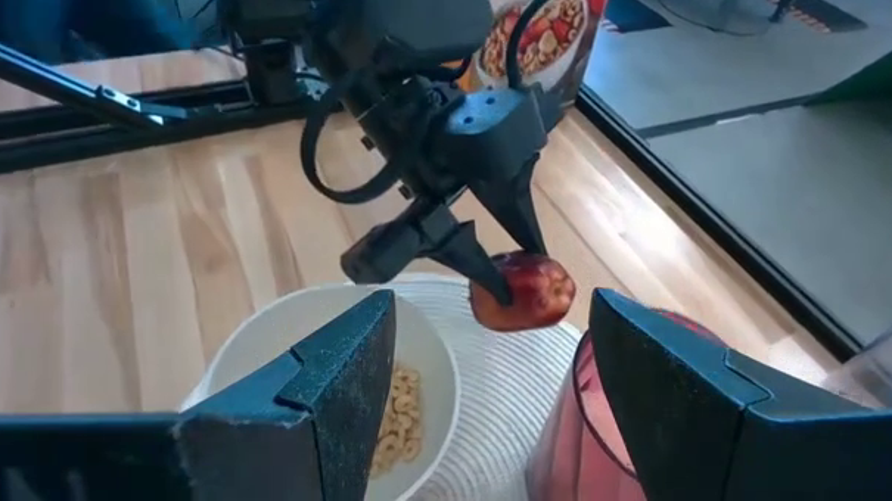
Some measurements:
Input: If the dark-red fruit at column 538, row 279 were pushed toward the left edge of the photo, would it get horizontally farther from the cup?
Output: Yes.
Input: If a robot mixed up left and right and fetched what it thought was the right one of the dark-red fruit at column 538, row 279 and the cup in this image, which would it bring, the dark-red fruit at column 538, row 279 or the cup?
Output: The dark-red fruit.
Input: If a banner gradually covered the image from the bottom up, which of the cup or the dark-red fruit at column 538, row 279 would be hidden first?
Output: The cup.
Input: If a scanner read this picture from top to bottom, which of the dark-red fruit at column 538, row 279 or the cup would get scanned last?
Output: The cup.
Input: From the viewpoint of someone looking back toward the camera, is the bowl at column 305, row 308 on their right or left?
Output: Right.
